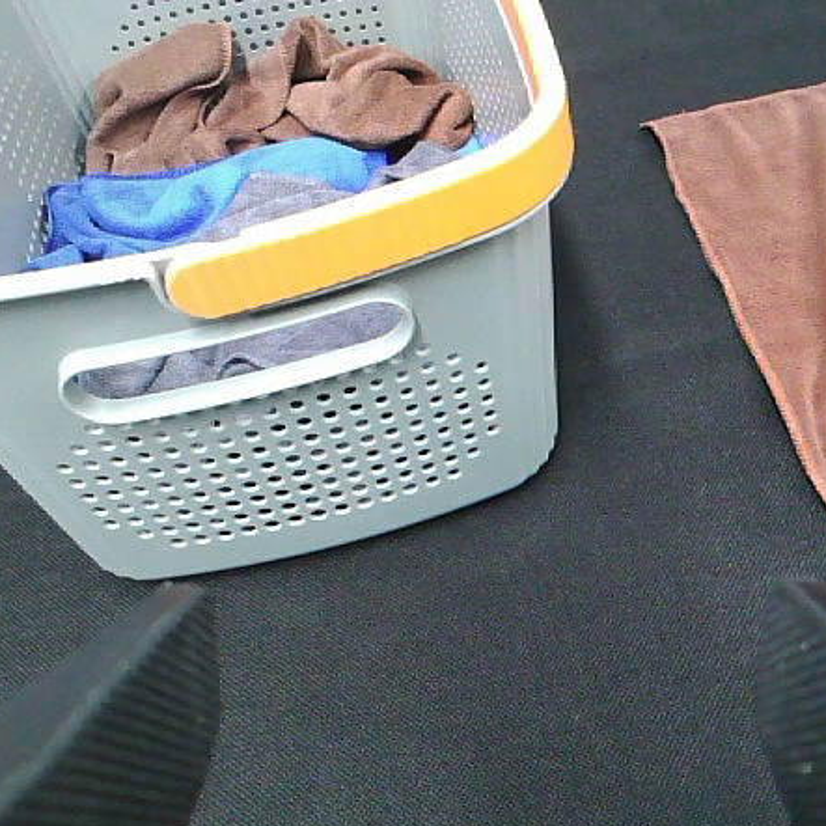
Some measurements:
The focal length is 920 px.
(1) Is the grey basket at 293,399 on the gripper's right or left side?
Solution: left
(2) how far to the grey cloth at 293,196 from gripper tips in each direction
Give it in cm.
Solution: left 9.1 centimetres / up 0.7 centimetres / forward 37.0 centimetres
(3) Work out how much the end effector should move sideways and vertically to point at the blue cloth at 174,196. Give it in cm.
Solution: left 15.7 centimetres / up 0.4 centimetres
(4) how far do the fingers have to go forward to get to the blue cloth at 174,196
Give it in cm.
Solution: 39.1 centimetres
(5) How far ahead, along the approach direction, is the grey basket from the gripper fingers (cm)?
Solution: 21.7 centimetres
